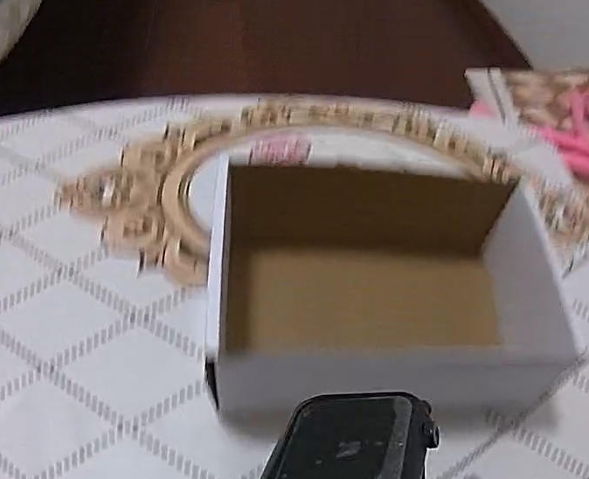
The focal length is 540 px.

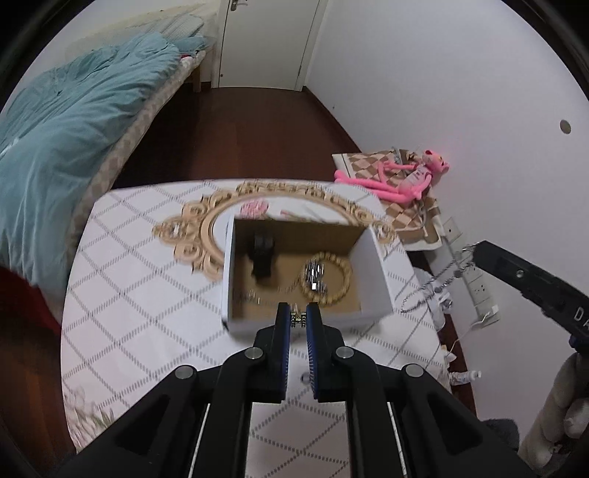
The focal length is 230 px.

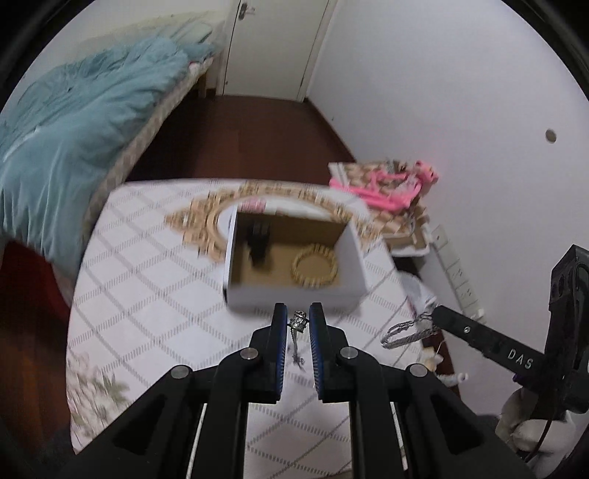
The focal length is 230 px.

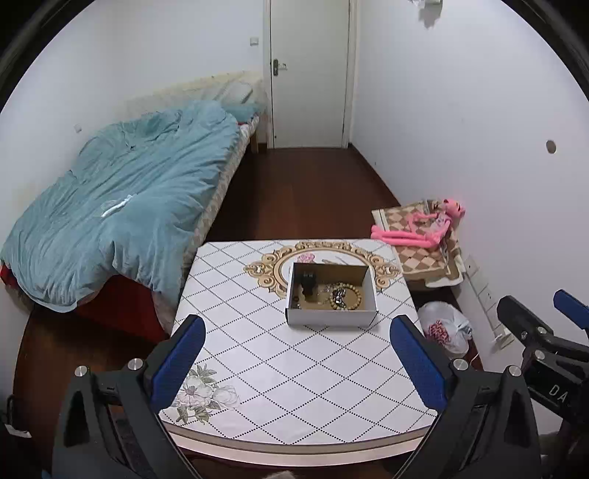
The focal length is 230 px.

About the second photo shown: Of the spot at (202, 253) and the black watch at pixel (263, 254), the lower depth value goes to the black watch at pixel (263, 254).
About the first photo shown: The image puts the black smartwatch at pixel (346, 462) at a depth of 0.10 m.
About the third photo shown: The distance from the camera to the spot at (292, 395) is 0.24 m.
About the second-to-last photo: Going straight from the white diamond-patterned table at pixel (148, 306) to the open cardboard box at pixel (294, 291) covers 0.20 m.
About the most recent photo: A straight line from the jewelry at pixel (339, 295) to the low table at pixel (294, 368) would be 0.20 m long.
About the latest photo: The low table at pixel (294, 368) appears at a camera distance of 0.39 m.
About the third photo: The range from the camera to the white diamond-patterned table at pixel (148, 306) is 0.25 m.
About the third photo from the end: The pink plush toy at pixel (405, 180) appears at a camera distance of 0.79 m.
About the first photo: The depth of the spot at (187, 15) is 1.44 m.
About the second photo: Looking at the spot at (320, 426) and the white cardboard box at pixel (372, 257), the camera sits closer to the spot at (320, 426).
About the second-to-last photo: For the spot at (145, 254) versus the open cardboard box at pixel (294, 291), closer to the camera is the open cardboard box at pixel (294, 291).
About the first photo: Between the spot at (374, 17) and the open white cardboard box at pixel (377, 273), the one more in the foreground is the open white cardboard box at pixel (377, 273).
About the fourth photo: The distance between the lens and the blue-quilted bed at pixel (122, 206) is 0.47 m.
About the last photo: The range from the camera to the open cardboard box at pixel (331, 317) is 0.43 m.
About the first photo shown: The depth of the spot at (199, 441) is 0.26 m.
